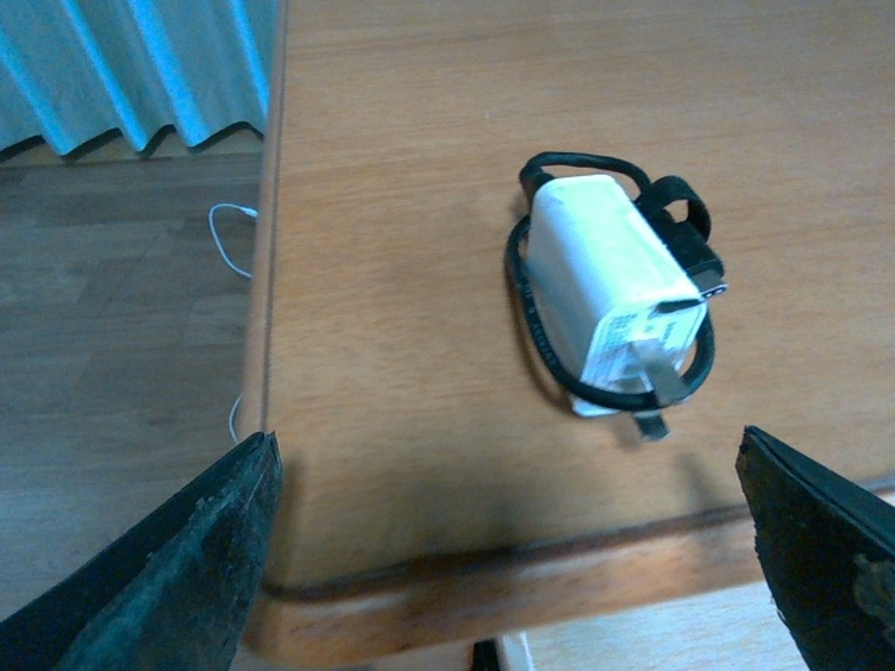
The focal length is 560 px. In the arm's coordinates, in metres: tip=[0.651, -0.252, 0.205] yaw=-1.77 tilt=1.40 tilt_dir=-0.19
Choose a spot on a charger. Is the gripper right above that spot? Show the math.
Charger: at (609, 280)
Spot straight below the gripper: (490, 521)
Error right in the image ≈ 0.024 m
Error up in the image ≈ 0.029 m
Image right, in the arm's axes = (cos(yaw), sin(yaw)) = (cos(-1.77), sin(-1.77)) = (-0.198, -0.980)
Image up, in the arm's axes = (-sin(yaw), cos(yaw)) = (0.980, -0.198)
Move = error right · image right + error up · image up = 0.024 · (-0.198, -0.980) + 0.029 · (0.980, -0.198) = (0.024, -0.029) m
Target = tip + move = (0.651, -0.252) + (0.024, -0.029) = (0.675, -0.281) m
Length of the move = √(0.024² + (-0.029)²) = 0.038 m
Lined up (within 0.02 m)? 0.038 ≥ 0.02, so no
